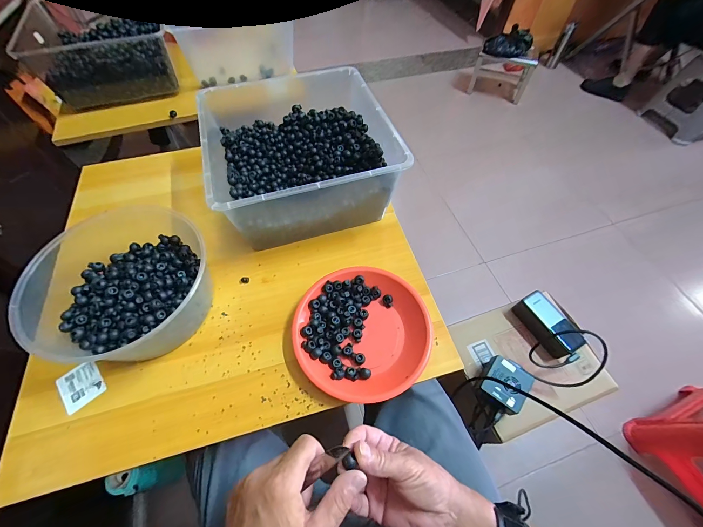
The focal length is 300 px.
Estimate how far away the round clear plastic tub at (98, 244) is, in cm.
45.4
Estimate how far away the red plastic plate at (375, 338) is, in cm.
45.0
